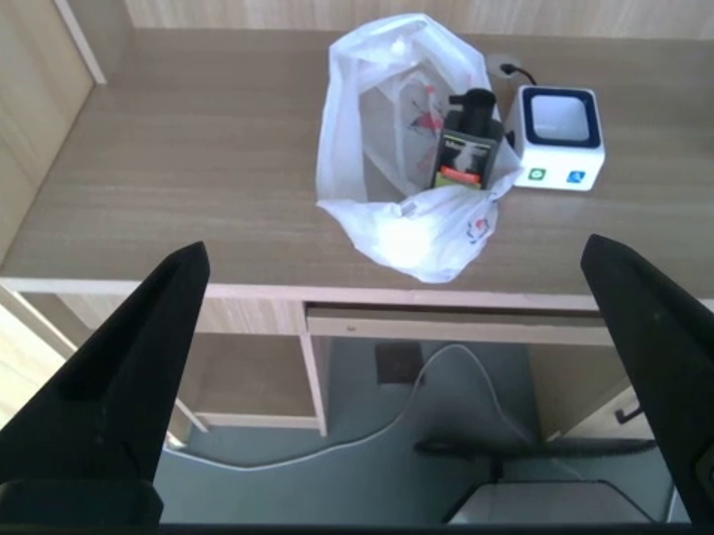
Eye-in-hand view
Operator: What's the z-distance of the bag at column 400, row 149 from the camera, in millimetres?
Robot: 598 millimetres or so.
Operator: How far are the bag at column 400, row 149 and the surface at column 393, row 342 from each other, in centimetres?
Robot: My estimate is 70 centimetres.
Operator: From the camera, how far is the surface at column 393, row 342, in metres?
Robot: Around 1.21 metres.
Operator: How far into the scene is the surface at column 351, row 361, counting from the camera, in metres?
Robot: Its depth is about 1.18 metres.
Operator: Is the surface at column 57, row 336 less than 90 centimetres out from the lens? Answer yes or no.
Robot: Yes
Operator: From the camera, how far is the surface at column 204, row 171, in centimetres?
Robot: The depth is 58 centimetres.
